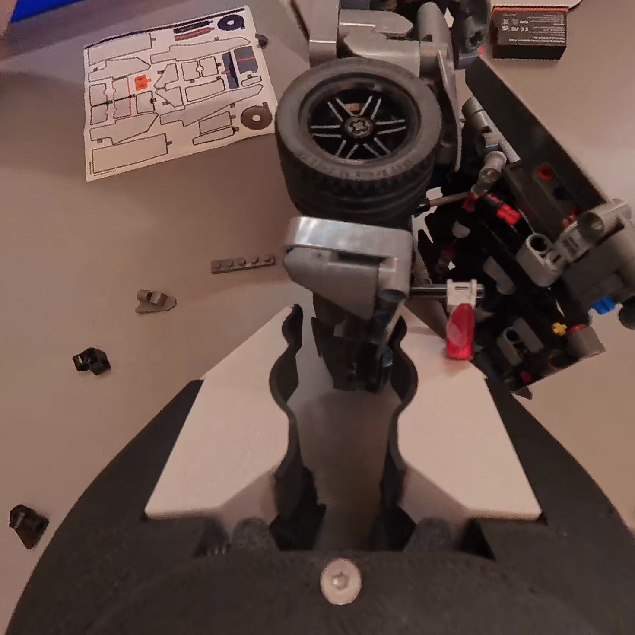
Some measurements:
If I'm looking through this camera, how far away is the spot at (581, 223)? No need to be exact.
0.08 m
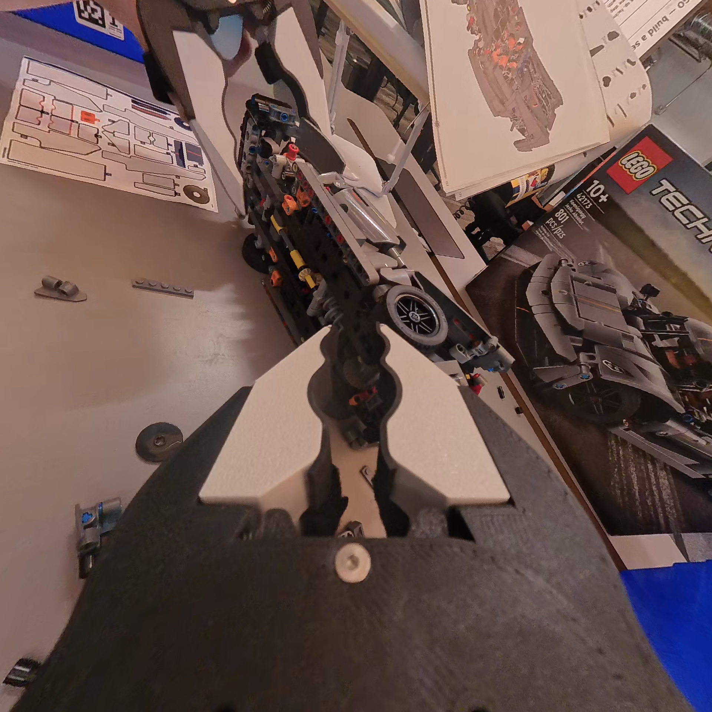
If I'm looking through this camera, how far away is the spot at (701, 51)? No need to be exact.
4.81 m
